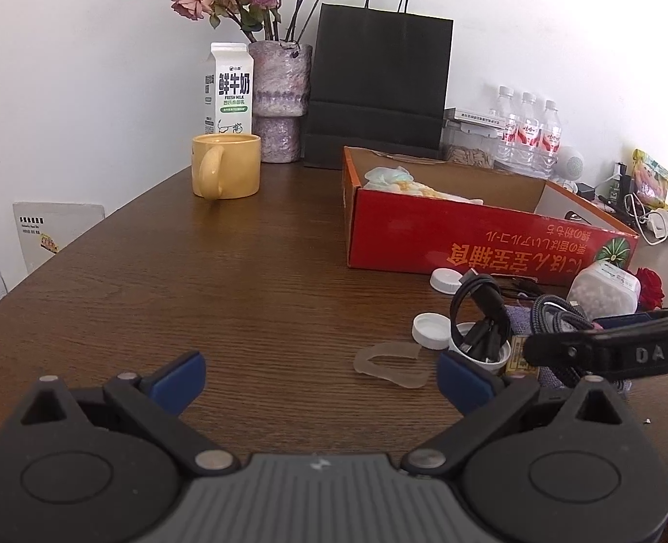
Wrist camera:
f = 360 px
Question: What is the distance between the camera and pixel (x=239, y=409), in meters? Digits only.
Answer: 0.170

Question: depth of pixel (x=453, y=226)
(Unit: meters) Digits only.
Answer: 0.292

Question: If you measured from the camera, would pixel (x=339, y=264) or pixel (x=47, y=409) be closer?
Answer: pixel (x=47, y=409)

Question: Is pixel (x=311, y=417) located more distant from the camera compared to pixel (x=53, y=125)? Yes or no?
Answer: No.

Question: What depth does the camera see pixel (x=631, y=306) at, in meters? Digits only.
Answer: 0.225

